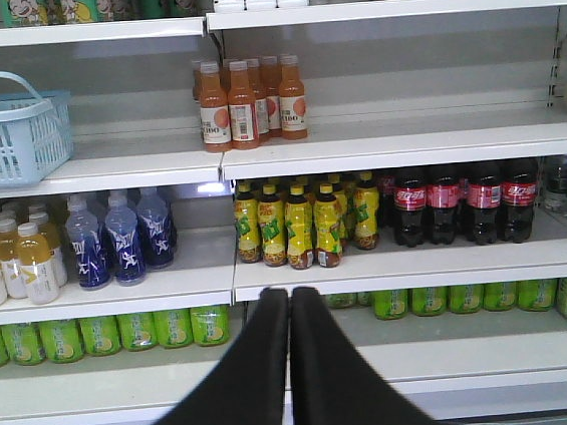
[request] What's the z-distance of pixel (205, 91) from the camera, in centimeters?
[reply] 110.0 cm
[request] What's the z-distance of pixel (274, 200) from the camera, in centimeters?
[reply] 117.6 cm
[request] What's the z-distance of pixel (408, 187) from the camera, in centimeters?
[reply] 122.0 cm
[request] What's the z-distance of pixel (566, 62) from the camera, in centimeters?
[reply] 132.1 cm
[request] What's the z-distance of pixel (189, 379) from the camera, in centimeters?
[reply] 125.2 cm
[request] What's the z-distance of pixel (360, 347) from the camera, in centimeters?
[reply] 131.5 cm
